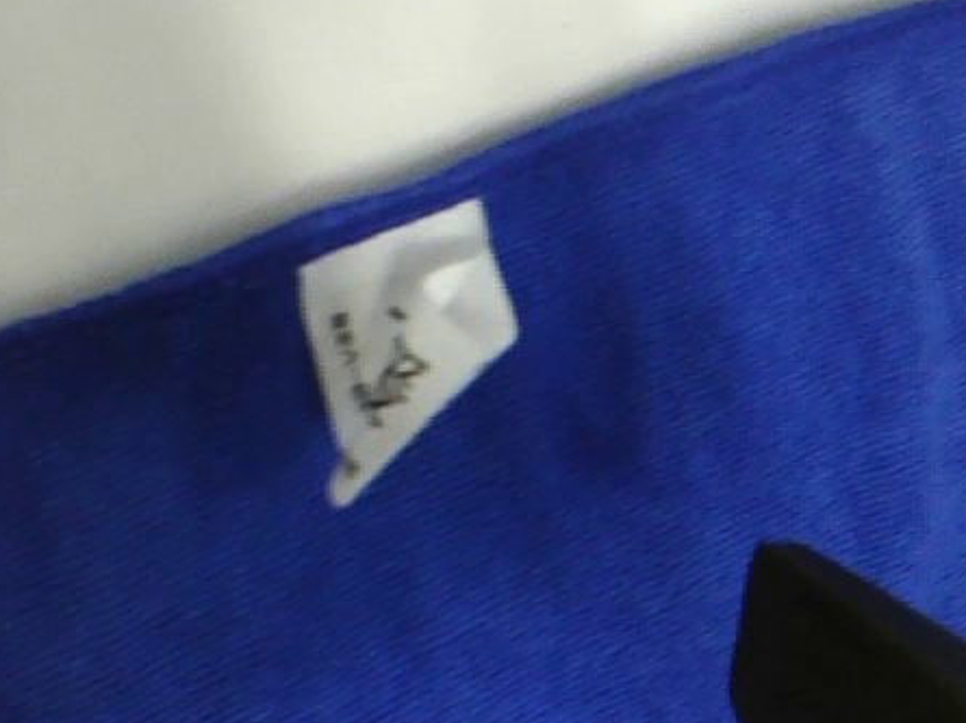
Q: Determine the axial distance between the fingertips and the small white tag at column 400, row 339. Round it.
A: approx. 1 centimetre
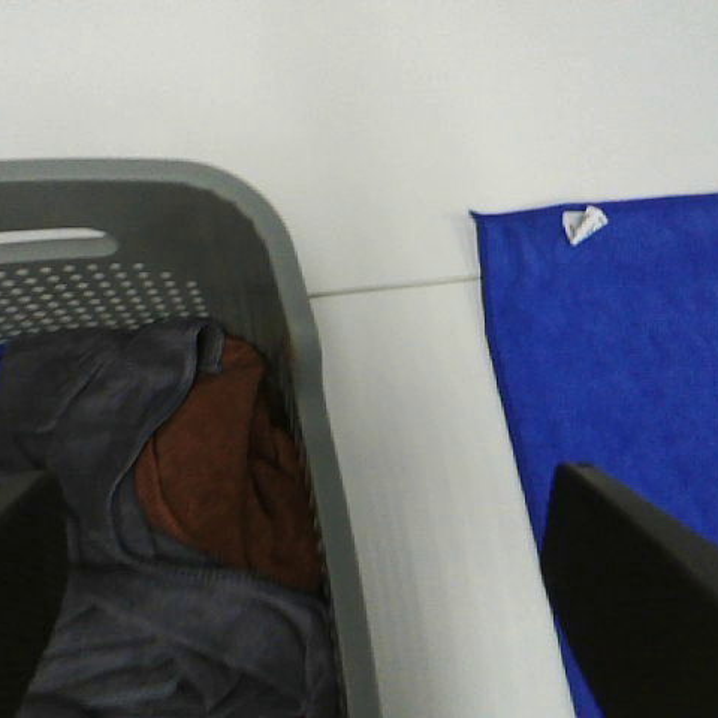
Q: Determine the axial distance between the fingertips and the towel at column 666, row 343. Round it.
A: approx. 30 centimetres
